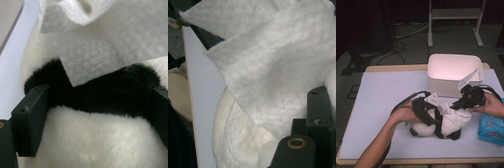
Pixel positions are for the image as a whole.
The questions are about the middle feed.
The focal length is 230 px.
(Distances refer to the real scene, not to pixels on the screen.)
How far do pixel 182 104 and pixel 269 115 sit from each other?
326mm

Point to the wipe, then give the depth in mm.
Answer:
(285, 60), 101 mm

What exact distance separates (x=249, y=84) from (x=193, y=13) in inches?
1.57

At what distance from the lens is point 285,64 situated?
102 mm

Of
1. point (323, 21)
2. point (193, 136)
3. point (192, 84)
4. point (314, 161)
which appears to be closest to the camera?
point (314, 161)

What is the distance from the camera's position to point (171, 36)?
133.0 cm

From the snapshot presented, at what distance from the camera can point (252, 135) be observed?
10.9 cm

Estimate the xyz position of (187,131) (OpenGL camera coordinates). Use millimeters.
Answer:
(-97, -76, -401)

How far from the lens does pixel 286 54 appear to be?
0.10 meters

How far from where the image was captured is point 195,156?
38.4cm

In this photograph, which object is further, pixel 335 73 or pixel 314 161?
pixel 335 73

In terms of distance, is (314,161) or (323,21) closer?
(314,161)

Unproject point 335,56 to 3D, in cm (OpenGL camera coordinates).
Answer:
(3.7, 1.2, -10.0)

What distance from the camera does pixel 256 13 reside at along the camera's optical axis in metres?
0.10

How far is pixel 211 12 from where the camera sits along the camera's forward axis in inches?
4.22

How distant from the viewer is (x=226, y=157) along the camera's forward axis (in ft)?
0.38

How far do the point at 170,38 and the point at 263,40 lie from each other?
4.300ft

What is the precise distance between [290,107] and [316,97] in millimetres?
17
